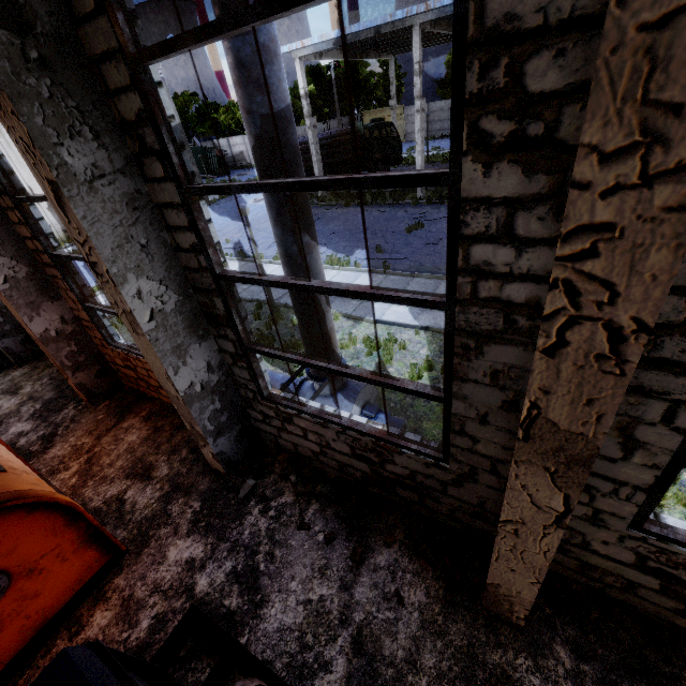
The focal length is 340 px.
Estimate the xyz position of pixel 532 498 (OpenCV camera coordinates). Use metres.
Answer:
(1.30, 1.07, 2.36)

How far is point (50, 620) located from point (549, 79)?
735 cm

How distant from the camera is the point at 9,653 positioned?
4.09 meters

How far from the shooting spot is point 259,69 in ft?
11.5

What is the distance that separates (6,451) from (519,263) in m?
7.32

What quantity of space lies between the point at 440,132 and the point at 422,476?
46.5 m

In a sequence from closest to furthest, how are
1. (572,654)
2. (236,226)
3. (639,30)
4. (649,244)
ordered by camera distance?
1. (639,30)
2. (649,244)
3. (572,654)
4. (236,226)

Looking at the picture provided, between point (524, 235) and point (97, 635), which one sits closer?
point (524, 235)

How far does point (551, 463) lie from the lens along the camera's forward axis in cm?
209

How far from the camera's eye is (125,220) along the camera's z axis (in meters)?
3.67

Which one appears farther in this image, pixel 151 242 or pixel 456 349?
pixel 151 242

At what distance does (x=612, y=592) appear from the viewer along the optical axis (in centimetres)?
372

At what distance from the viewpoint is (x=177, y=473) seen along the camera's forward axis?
6039 mm

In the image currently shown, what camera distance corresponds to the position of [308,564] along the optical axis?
447 centimetres

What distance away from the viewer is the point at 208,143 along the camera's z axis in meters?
47.8

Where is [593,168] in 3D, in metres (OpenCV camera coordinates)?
(0.90, -0.62, 1.23)

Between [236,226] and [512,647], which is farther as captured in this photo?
[236,226]

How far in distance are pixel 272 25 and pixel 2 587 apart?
6.77m

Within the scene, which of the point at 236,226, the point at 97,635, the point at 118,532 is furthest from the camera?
the point at 236,226

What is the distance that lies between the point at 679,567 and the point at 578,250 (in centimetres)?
358

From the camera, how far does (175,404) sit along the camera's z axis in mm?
4980

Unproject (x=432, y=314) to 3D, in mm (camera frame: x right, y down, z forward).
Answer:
(2567, -815, 9836)

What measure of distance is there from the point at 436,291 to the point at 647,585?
8586mm
